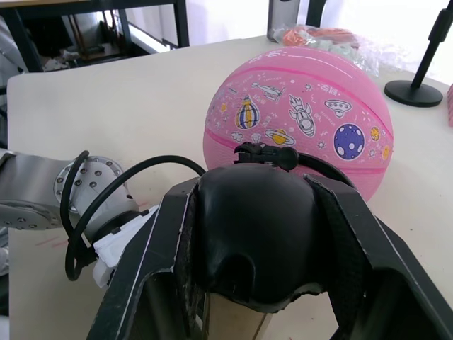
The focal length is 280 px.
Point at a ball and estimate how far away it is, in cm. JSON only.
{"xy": [306, 99], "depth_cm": 20.9}
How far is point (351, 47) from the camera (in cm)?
59.9
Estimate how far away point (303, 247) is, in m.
0.07
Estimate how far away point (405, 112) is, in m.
0.50
